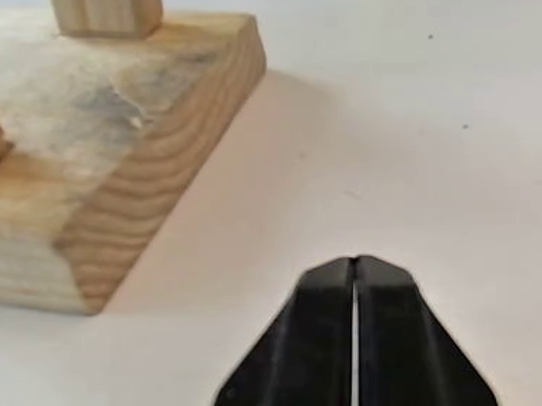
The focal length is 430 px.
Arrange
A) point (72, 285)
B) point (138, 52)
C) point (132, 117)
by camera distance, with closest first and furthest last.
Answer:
point (72, 285) < point (132, 117) < point (138, 52)

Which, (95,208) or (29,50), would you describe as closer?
(95,208)

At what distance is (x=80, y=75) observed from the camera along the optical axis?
0.168m

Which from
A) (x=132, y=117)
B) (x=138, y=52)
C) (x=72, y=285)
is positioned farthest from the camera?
(x=138, y=52)

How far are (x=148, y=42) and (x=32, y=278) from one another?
0.108 metres

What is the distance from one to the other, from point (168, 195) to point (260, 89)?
0.254 feet

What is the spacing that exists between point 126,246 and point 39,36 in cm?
12.3

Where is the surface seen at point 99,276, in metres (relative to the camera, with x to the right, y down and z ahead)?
(-0.042, 0.019, 0.115)

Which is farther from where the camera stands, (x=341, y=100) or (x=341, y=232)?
(x=341, y=100)

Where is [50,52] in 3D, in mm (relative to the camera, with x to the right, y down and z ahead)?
(-81, -55, 187)

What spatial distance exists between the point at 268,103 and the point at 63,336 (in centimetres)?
11.5

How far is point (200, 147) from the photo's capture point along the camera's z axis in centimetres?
15.6

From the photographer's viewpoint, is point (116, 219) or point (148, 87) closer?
point (116, 219)

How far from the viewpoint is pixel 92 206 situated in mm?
114

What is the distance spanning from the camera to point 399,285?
80 mm

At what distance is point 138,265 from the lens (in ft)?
0.409

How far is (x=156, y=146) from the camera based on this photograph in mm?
136

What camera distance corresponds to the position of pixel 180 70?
163mm

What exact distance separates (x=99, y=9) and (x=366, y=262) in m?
0.151

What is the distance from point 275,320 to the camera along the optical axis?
74mm

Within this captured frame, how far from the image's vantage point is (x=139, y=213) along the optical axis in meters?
0.129

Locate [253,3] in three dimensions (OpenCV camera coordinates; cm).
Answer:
(-0.8, -11.7, 28.0)
